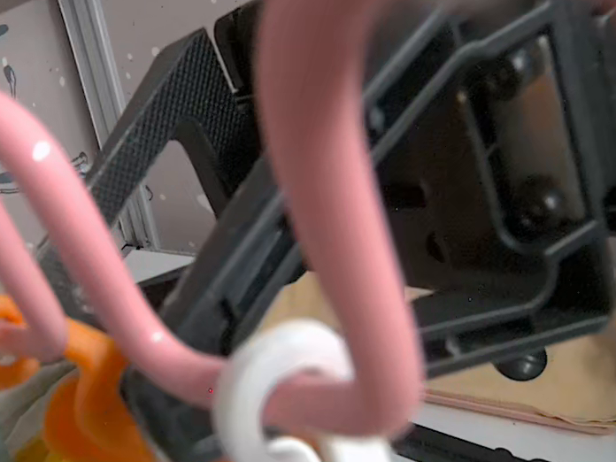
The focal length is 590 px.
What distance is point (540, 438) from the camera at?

58.7 cm

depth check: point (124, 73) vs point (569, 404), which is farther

point (124, 73)

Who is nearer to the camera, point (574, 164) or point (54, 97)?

point (574, 164)

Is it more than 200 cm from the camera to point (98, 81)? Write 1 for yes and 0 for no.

0

